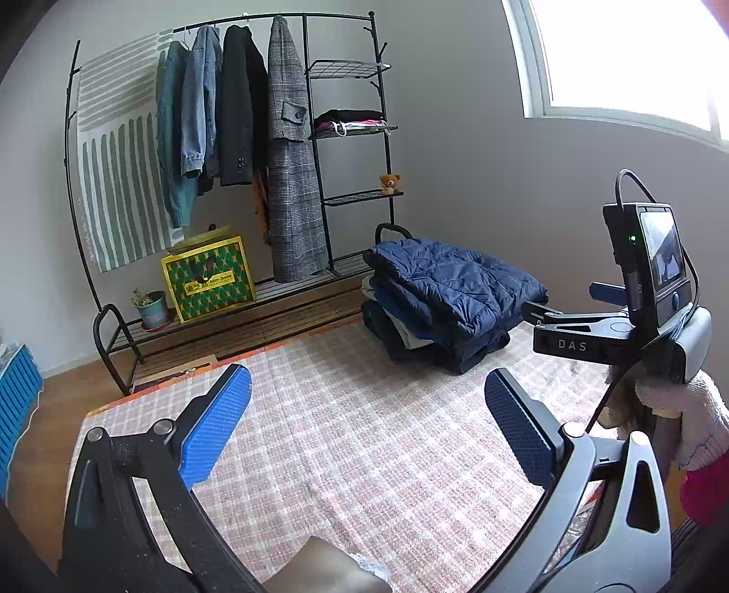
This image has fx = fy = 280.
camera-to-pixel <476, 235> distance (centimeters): 132.3
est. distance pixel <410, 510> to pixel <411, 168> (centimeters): 165.8
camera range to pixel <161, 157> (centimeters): 59.0
